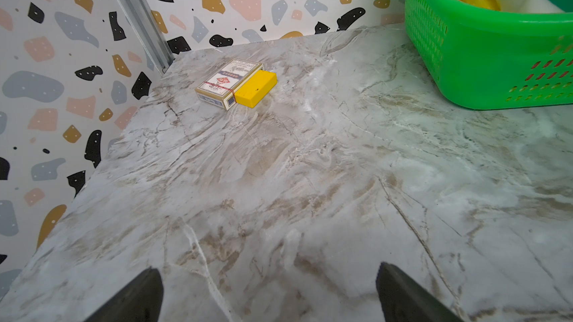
Q: Looking at this frame, how far are the fingertips from the green basket located at (501, 59)? No need to be exact.
A: approx. 23 cm
